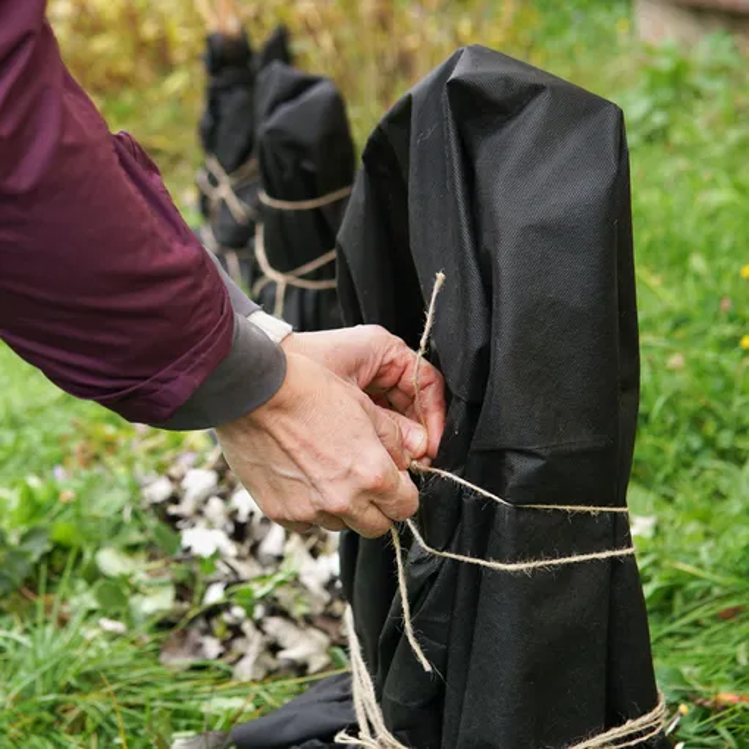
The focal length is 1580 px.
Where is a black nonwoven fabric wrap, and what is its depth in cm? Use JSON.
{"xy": [298, 176], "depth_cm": 197.4}
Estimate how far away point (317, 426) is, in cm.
112.3
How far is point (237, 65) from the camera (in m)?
2.909
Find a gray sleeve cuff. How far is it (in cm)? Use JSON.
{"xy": [234, 381], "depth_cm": 108.5}
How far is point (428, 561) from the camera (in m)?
1.184
